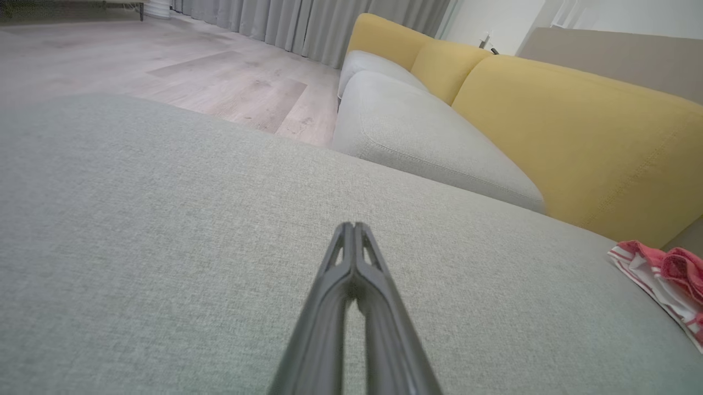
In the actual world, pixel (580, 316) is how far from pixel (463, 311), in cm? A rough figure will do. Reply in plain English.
A string stretched from pixel (580, 316) to pixel (463, 311) would measure 14 centimetres.
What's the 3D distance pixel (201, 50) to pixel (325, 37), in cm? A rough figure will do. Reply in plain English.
Pixel (325, 37) lies at a distance from pixel (201, 50) of about 168 centimetres.
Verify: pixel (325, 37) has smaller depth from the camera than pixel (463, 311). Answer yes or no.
no
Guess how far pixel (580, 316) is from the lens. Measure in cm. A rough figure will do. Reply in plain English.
The distance from the camera to pixel (580, 316) comes out to 24 centimetres.
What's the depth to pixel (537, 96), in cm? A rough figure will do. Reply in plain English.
Pixel (537, 96) has a depth from the camera of 92 centimetres.
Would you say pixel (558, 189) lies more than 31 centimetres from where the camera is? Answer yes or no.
yes
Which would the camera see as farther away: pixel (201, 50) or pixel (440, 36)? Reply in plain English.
Depth comparison of pixel (201, 50) and pixel (440, 36): the farther is pixel (440, 36).
